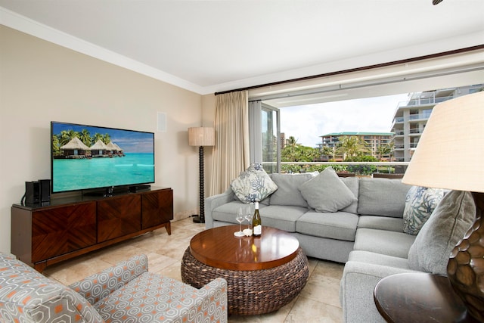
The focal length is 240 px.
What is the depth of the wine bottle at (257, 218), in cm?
217.4
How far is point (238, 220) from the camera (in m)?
2.236
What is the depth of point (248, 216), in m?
2.248
